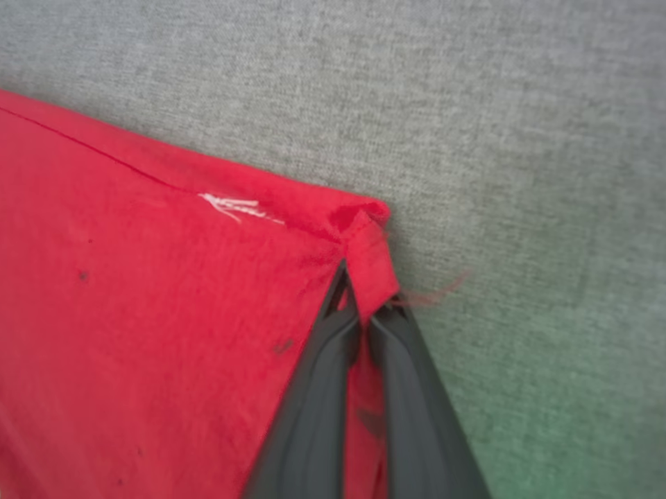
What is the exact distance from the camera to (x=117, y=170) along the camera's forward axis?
125 mm

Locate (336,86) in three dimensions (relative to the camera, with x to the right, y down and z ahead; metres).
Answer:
(0.001, -0.050, 0.104)

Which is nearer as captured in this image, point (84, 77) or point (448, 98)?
point (448, 98)

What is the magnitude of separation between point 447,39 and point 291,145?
0.056 metres

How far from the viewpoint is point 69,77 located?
138 millimetres

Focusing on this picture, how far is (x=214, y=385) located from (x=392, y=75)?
0.359ft

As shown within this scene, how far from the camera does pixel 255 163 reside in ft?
0.362

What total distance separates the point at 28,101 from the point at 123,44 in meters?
0.049

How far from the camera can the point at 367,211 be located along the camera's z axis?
9.6 cm

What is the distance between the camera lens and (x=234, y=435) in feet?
0.346

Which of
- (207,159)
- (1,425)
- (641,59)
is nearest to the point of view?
(641,59)

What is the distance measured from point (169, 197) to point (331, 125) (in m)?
0.060

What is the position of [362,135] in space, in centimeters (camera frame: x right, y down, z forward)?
(0.9, -3.4, 10.0)

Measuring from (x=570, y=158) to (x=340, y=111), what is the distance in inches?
2.59

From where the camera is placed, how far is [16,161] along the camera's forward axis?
0.141m

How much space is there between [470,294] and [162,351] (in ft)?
0.325

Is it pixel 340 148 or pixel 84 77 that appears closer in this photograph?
pixel 340 148

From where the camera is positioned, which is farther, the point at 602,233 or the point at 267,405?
the point at 267,405

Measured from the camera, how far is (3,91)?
14.7cm

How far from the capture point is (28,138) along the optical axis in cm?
14.0

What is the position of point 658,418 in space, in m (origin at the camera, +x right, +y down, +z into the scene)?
(0.082, 0.043, 0.076)

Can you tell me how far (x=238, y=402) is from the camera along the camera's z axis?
106 mm

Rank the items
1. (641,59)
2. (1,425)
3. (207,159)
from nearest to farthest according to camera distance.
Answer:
(641,59)
(207,159)
(1,425)
